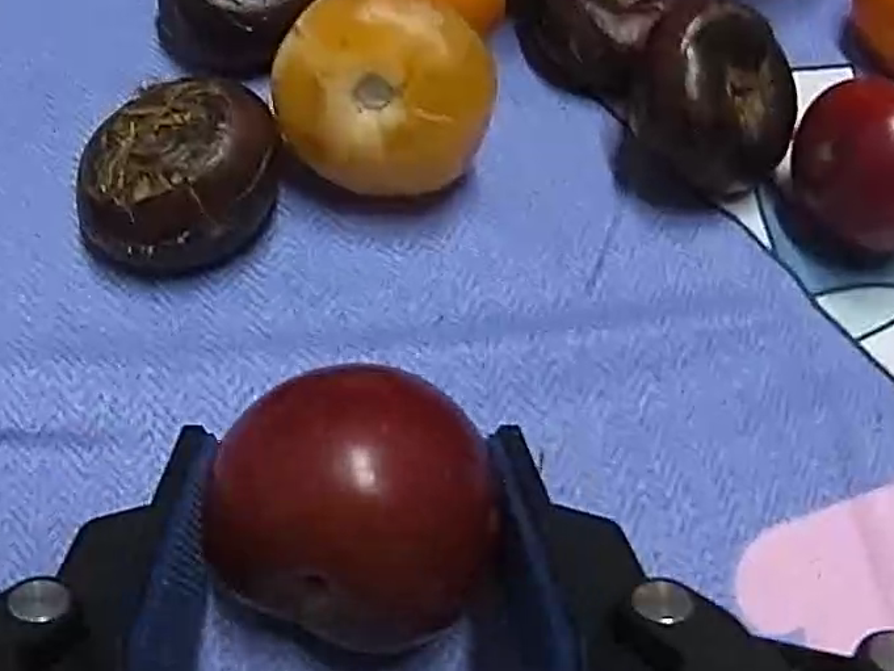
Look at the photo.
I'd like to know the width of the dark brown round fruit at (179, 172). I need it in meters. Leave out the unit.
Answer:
0.037
